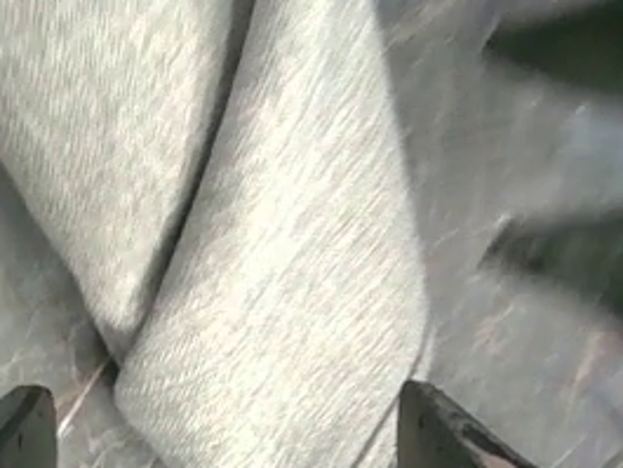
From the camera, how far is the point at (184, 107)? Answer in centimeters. The point at (184, 107) sits about 16.9 centimeters away.
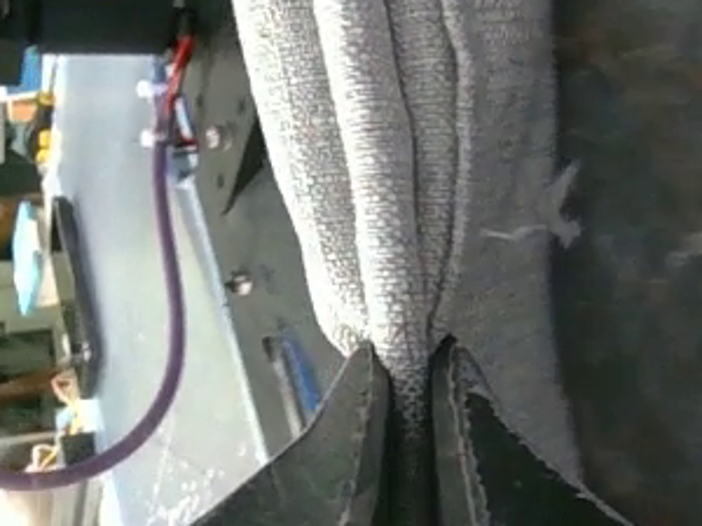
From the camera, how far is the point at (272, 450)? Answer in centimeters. The point at (272, 450) sits about 36.3 centimeters away.
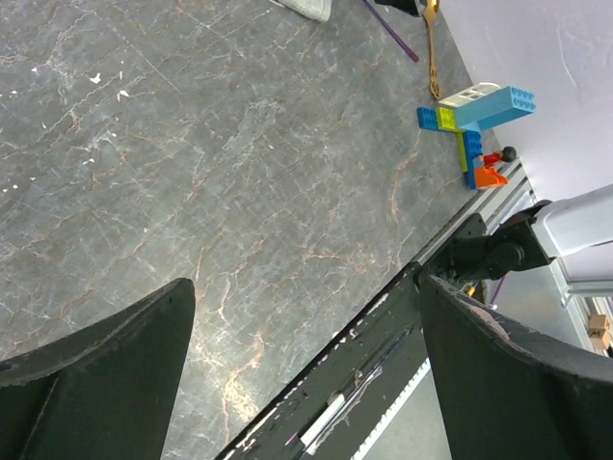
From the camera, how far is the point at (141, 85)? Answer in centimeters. The point at (141, 85) sits about 39.5 centimeters away.
